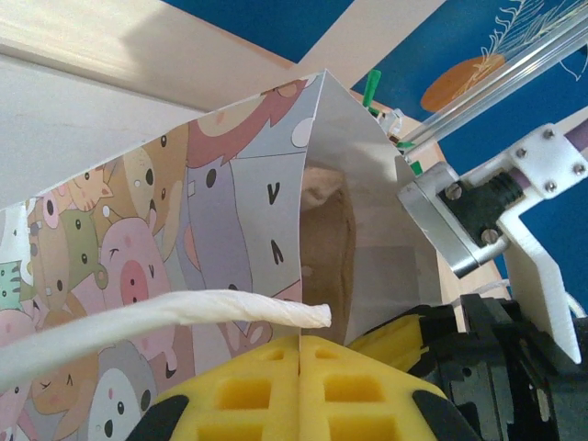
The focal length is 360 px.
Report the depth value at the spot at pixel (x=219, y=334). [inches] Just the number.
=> 4.3
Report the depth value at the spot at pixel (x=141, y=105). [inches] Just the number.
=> 18.9
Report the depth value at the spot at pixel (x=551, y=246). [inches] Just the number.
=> 25.2
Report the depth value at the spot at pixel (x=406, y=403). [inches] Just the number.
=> 2.3
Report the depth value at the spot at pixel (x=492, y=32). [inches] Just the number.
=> 23.2
